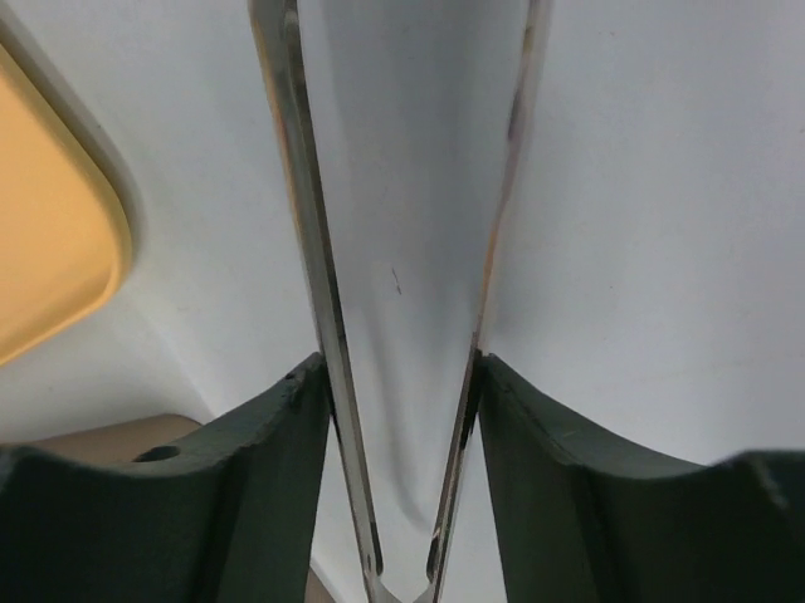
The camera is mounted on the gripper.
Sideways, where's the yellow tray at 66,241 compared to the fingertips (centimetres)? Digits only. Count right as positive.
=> -11.9
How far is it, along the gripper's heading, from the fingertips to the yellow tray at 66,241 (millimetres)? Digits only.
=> 44
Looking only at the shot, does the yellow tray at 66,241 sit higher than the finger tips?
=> yes
